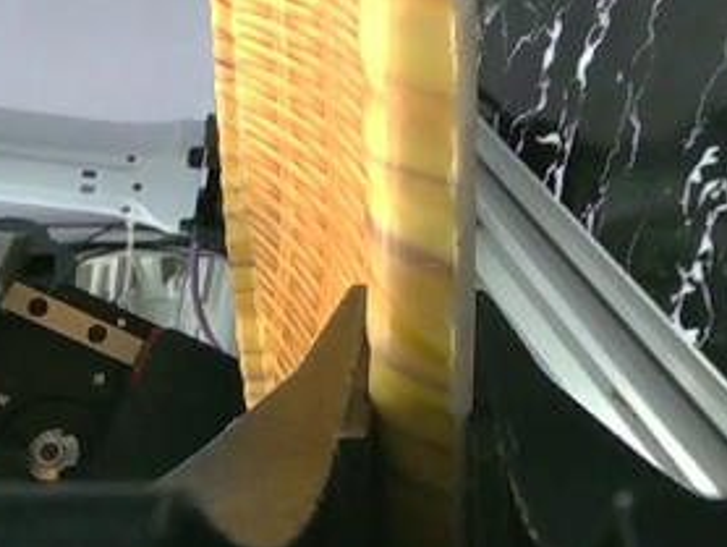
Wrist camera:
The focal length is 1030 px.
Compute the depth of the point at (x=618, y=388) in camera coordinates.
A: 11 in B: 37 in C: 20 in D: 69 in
C
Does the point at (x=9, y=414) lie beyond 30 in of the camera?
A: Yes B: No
B
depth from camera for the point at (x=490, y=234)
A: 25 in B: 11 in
A
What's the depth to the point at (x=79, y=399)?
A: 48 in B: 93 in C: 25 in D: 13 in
D
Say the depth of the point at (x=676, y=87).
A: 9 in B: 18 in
B
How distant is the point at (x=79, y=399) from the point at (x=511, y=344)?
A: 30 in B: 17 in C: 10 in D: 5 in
C
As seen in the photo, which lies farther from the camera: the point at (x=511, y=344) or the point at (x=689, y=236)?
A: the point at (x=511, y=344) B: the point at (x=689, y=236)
B
